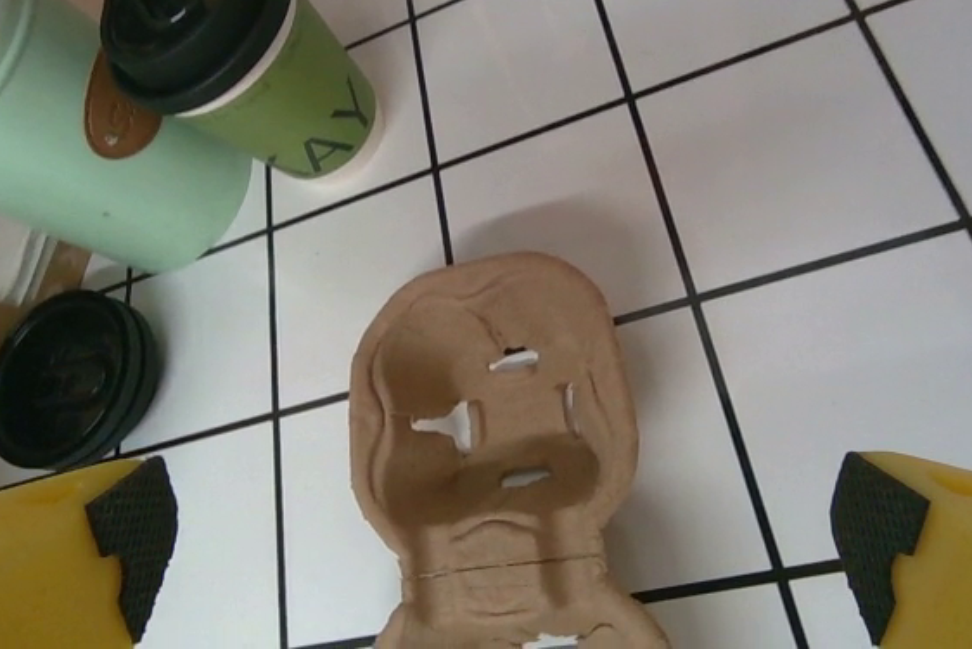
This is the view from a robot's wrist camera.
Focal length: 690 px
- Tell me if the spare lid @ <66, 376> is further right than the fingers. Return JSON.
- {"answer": false}
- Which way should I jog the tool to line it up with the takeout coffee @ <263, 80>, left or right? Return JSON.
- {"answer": "left"}
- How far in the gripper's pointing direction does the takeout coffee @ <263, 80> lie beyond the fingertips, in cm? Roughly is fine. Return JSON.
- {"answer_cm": 21}
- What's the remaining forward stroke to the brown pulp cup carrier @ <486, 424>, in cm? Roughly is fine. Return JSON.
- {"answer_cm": 15}
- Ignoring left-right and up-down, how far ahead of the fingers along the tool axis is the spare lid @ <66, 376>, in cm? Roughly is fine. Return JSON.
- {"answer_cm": 21}
